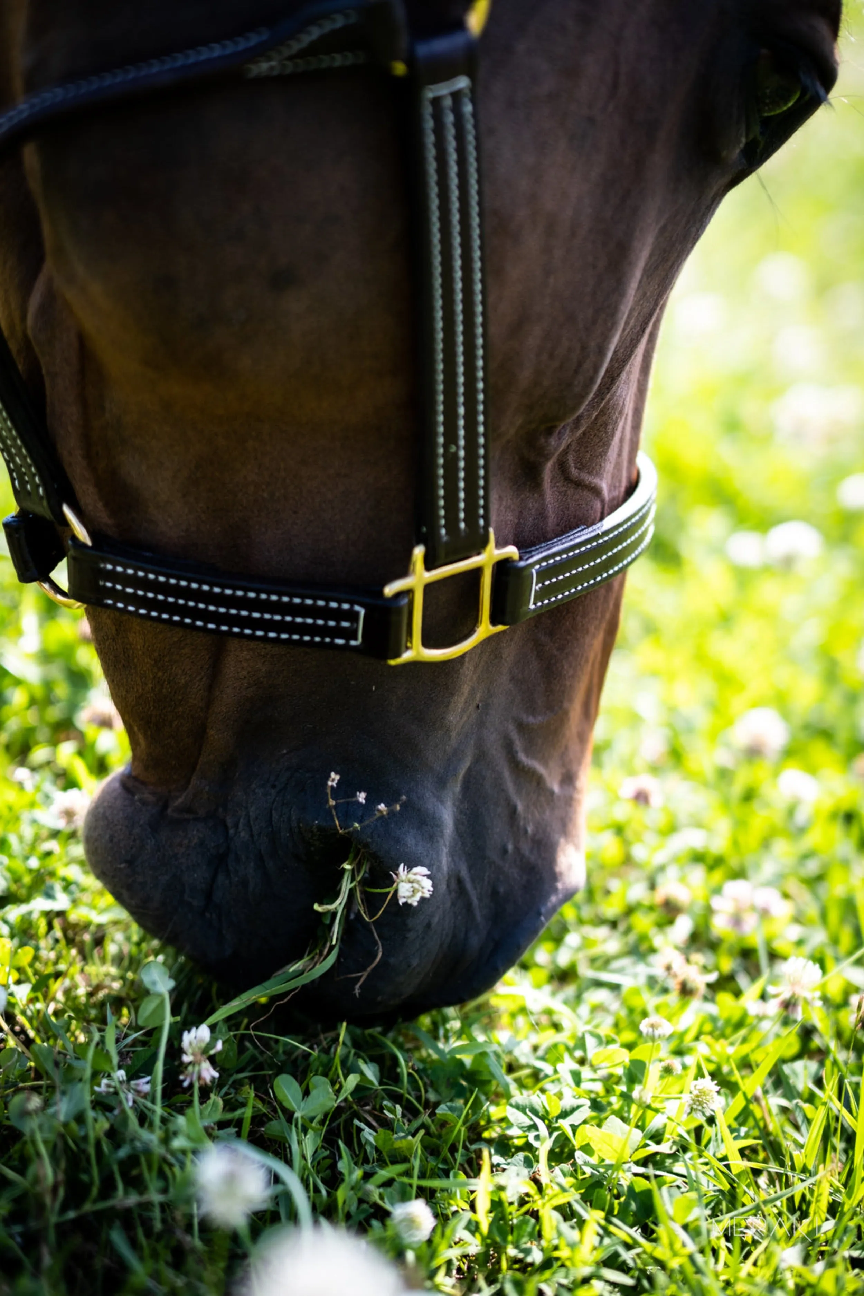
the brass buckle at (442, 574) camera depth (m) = 0.59
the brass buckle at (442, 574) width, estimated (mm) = 39
